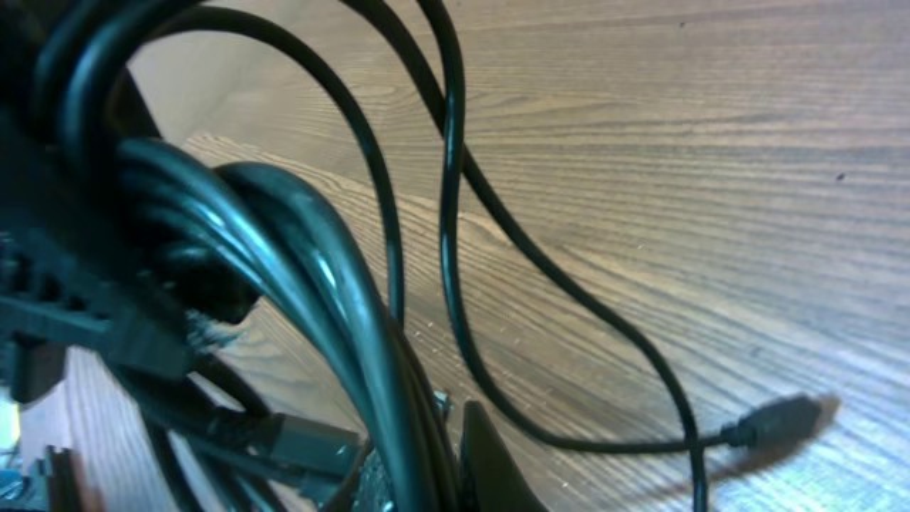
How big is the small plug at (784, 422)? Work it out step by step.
Actual size ~ 3.8 cm
Opposite edges: (727, 442), (822, 410)
Size in pixels = sqrt((822 - 727)**2 + (442 - 410)**2) = 100 px
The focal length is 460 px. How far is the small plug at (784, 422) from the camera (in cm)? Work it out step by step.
Distance from the camera = focal length * actual size / size in pixels = 460 * 3.8 / 100 = 17.5 cm
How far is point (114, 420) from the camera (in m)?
0.437
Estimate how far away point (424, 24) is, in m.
0.562
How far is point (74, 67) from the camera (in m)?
0.064
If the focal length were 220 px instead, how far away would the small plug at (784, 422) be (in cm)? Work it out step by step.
Distance from the camera = focal length * actual size / size in pixels = 220 * 3.8 / 100 = 8.4 cm
